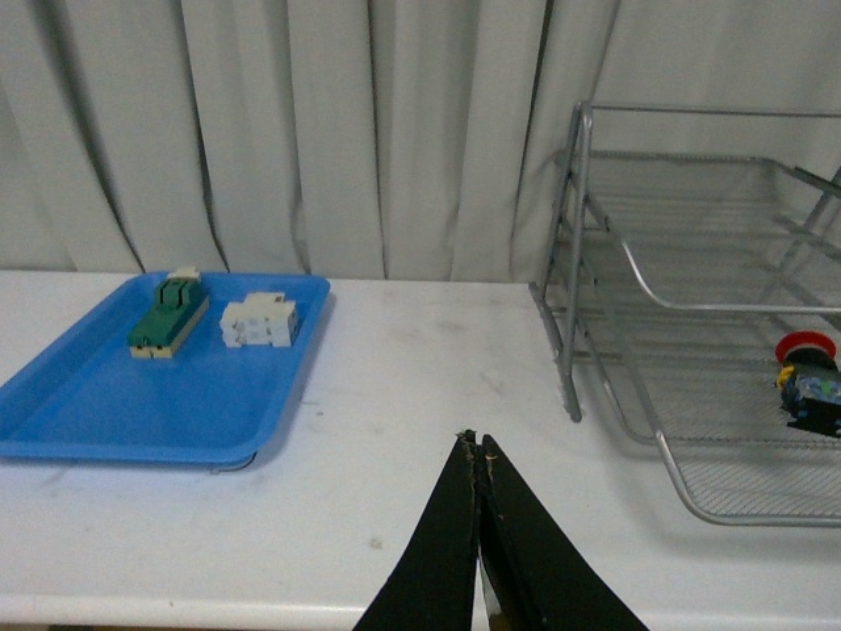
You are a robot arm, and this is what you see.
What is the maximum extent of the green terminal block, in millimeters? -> 117 millimetres
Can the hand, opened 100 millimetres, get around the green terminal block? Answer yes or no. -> yes
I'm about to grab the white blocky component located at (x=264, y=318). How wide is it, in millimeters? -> 79 millimetres
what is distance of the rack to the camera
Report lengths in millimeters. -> 666 millimetres
